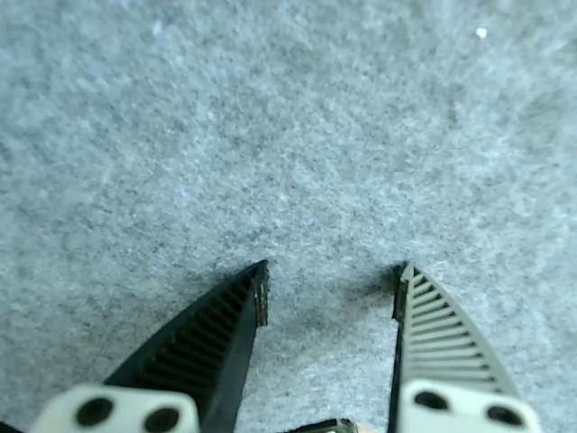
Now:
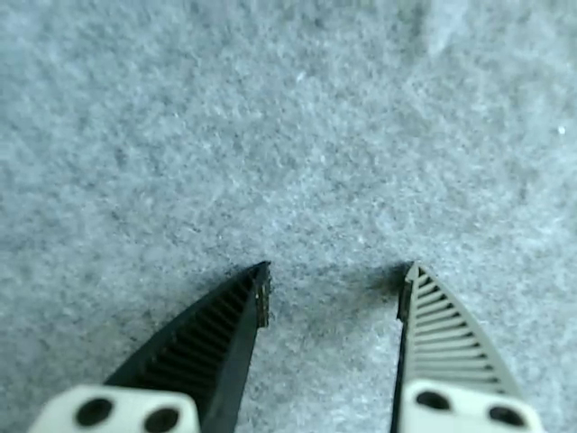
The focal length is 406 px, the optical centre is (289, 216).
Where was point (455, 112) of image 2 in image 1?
[342, 28]
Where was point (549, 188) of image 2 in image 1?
[478, 92]
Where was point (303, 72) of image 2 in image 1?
[156, 23]
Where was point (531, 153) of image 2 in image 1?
[446, 57]
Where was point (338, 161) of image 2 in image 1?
[229, 115]
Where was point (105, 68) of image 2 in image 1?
out of view
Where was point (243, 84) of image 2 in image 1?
[97, 52]
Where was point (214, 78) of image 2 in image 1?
[64, 54]
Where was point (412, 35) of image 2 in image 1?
out of view
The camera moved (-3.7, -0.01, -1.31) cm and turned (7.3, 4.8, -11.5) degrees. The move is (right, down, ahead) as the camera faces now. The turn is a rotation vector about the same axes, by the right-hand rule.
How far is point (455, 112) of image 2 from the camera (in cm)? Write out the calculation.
Same point in image 1: (342, 28)
Lens distortion: small
Corrected for the turn = (342, 28) rotated by (-7.3, -4.8, 11.5) degrees = (335, 99)
Disparity in x = 335 − 455 = -120 px
Pixels from centre = 335 − 289 = 46 px
Depth = (focal length × move right − pixels from centre × move ahead) / disparity = (406 × (-3.7) − 46 × (-1.31)) / (-120) = (-1502.2 − (-60.26)) / (-120) = -1441.94 / (-120) = 12.0 cm
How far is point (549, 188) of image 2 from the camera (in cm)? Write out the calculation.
Same point in image 1: (478, 92)
Lens distortion: small
Corrected for the turn = (478, 92) rotated by (-7.3, -4.8, 11.5) degrees = (449, 184)
Disparity in x = 449 − 549 = -100 px
Pixels from centre = 449 − 289 = 160 px
Depth = (focal length × move right − pixels from centre × move ahead) / disparity = (406 × (-3.7) − 160 × (-1.31)) / (-100) = (-1502.2 − (-209.6)) / (-100) = -1292.6 / (-100) = 12.9 cm
